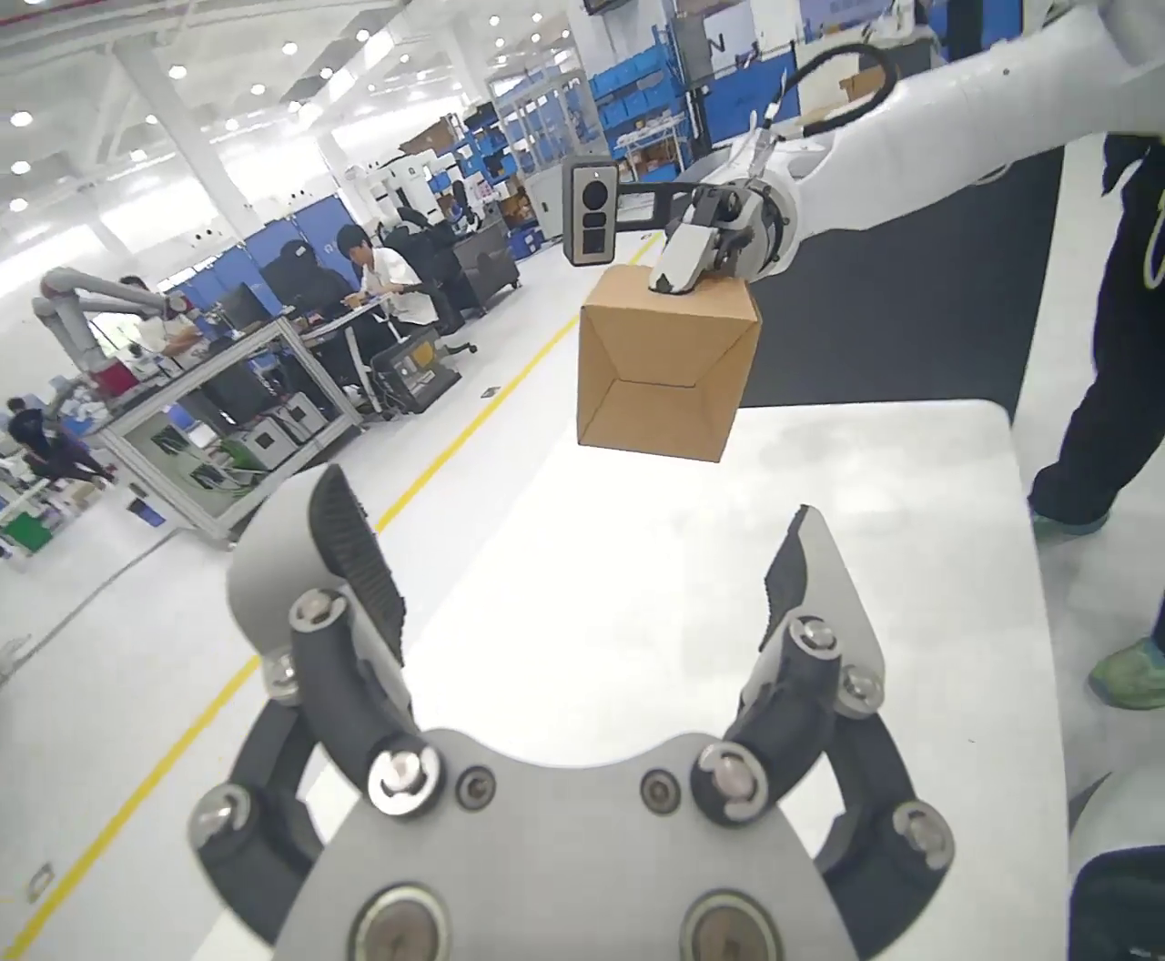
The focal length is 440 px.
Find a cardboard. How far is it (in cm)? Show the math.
Location: (665, 365)
Edge pixels: (579, 351), (747, 373)
Size in pixels = √((747 − 579)² + (373 − 351)²) = 169 px
Real size ≈ 8.4 cm
Distance = focal length × real size ÷ size in pixels = 440 × 8.4 ÷ 169 = 21.9 cm
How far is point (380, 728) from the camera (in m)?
0.07
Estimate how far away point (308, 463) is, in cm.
301.4
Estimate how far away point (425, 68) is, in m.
5.65
